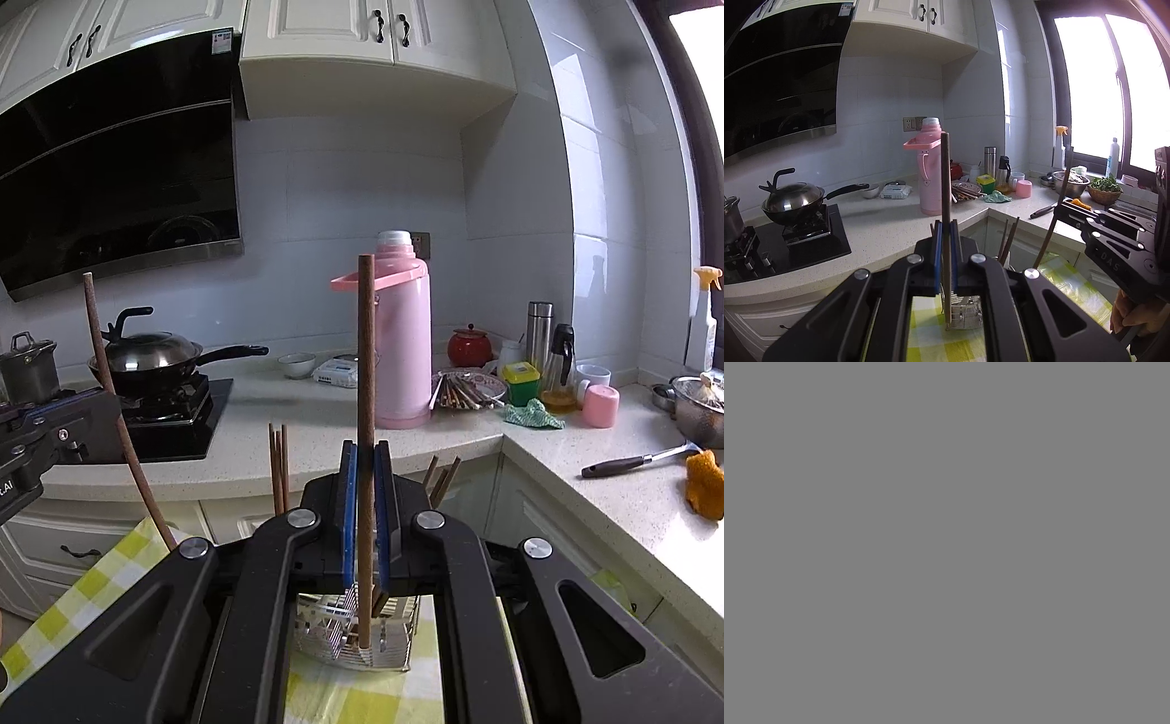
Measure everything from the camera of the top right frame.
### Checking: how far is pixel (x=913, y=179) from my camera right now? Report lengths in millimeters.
Approximately 1112 mm.

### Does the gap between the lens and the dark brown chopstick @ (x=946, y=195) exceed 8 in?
No.

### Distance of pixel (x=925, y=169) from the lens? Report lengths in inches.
Approximately 24.0 in.

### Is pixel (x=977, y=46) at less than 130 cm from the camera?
Yes.

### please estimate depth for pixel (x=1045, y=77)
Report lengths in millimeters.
Approximately 818 mm.

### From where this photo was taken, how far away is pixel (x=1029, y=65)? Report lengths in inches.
Approximately 34.2 in.

